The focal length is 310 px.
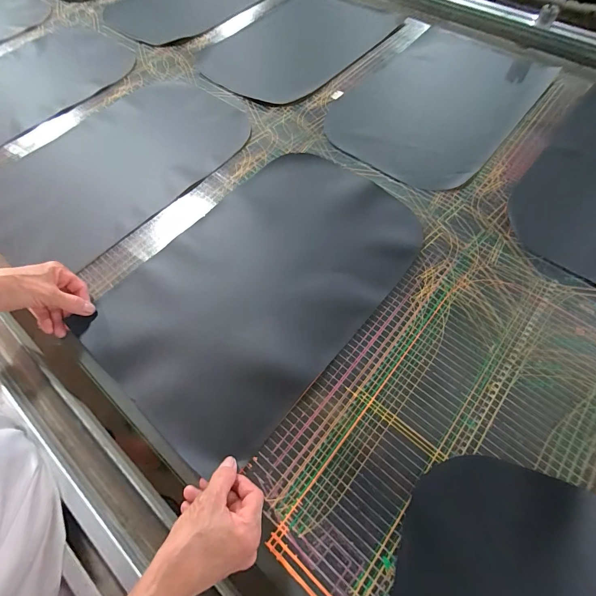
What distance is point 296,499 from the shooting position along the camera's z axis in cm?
35.6

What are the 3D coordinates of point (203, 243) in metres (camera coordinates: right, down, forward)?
(-0.159, -0.092, 0.523)

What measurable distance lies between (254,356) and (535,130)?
0.69 meters

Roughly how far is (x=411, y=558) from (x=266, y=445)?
0.785ft

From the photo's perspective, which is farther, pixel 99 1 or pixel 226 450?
pixel 99 1

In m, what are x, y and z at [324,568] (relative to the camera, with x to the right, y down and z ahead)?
(0.028, 0.285, 0.328)

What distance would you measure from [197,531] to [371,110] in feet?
2.42

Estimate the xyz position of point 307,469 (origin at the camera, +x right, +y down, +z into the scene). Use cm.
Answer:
(1.1, 20.3, 36.9)

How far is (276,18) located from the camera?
0.80 metres

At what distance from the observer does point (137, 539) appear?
33.8cm

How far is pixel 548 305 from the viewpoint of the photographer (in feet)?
1.49

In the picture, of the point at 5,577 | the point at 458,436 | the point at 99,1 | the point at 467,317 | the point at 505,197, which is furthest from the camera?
the point at 99,1

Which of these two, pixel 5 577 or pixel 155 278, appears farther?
pixel 155 278

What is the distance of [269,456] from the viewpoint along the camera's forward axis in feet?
1.24

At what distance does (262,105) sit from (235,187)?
236 mm

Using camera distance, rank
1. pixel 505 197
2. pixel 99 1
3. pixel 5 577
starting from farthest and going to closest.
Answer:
pixel 99 1, pixel 505 197, pixel 5 577

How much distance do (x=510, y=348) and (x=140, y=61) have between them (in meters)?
0.98

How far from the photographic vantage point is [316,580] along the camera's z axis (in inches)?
12.78

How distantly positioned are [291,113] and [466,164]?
1.184 feet

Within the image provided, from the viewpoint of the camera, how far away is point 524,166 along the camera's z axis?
22.56 inches

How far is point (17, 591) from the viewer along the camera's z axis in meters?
0.28

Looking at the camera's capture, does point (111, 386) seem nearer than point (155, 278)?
Yes

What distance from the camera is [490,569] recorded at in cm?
36.5
